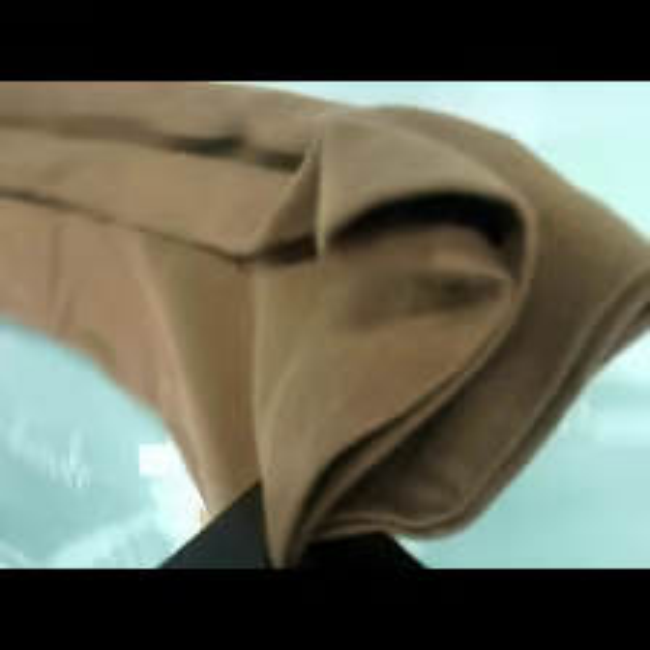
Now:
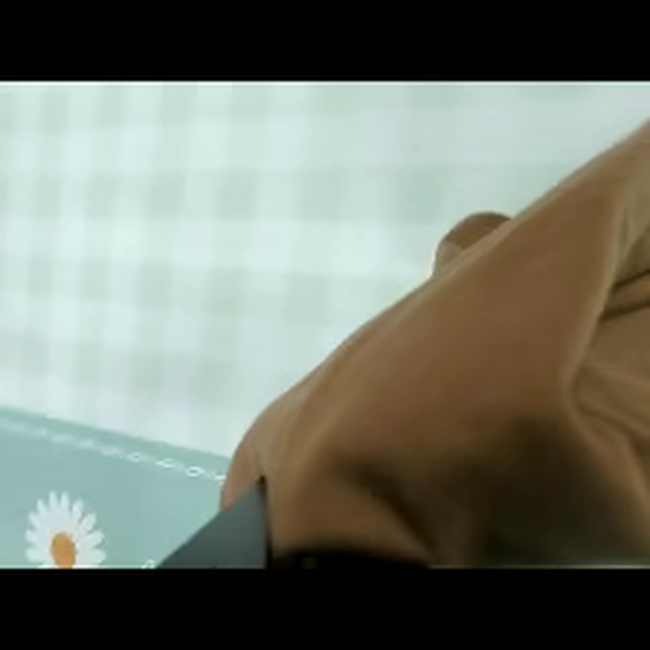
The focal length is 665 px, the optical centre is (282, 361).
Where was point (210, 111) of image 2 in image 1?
out of view
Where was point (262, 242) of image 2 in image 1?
out of view
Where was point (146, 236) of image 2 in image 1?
out of view
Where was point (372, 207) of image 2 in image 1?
out of view
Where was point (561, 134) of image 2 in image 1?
out of view
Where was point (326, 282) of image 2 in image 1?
out of view
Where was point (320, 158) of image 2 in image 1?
out of view
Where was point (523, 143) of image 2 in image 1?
out of view
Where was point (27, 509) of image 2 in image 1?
out of view
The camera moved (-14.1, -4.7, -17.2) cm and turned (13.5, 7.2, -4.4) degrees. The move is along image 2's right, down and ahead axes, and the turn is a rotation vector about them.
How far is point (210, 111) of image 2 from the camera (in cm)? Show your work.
Same point in image 1: out of view, so can't triangulate
Depth by eye ≈ 55.1 cm
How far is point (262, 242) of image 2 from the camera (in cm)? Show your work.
Same point in image 1: out of view, so can't triangulate
Depth by eye ≈ 53.9 cm
